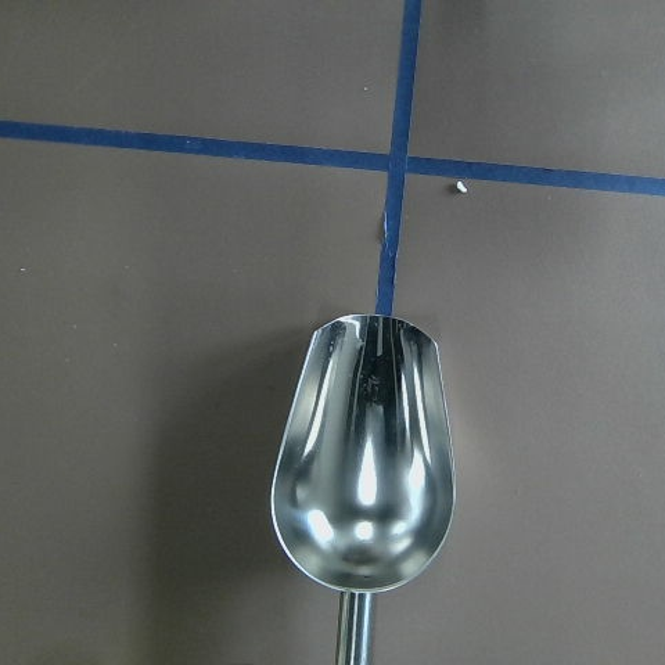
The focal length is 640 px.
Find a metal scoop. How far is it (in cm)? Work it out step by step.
Pixel: (362, 488)
Opposite edges: (272, 489), (453, 489)
Span in the image = 453 - 272 = 181 px
Real span ≈ 9.8 cm
Distance from the camera = focal length * real span / span in the image = 640 * 9.8 / 181 = 34.7 cm
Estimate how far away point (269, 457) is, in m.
0.379
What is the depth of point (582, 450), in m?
0.378
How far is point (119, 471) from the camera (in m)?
0.379
